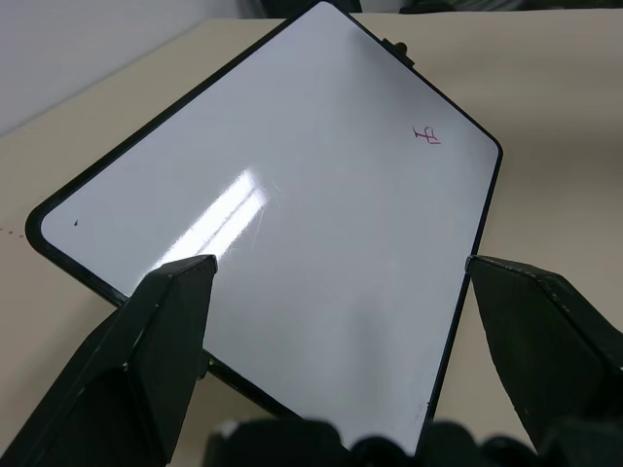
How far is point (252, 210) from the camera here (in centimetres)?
19.1

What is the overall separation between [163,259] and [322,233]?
0.268 feet

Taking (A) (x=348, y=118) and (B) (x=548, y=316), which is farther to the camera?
(A) (x=348, y=118)

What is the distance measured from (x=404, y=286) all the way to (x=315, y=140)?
3.93 inches

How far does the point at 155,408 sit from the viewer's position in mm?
65

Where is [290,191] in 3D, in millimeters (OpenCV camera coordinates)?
(-11, -24, 206)

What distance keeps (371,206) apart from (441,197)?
0.06m

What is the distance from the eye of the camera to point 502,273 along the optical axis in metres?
0.09

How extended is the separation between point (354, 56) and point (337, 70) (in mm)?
27

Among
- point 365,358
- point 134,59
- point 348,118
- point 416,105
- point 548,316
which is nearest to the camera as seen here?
point 548,316

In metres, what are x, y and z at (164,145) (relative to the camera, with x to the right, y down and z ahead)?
(-0.070, -0.043, 0.182)

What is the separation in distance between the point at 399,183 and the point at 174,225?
0.470ft

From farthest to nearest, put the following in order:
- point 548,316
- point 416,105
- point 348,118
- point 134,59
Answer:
point 134,59, point 416,105, point 348,118, point 548,316

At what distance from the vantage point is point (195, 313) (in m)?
0.09

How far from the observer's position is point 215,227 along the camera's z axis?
0.18 m

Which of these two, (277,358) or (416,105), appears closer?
(277,358)

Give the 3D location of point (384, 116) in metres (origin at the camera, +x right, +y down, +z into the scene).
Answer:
(0.051, -0.084, 0.269)

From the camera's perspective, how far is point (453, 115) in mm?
309

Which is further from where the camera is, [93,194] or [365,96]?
[365,96]

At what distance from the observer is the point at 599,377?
0.06 m

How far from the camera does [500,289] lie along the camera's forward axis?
3.48 inches

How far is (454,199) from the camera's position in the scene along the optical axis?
0.862ft

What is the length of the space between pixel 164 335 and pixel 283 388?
0.340 ft
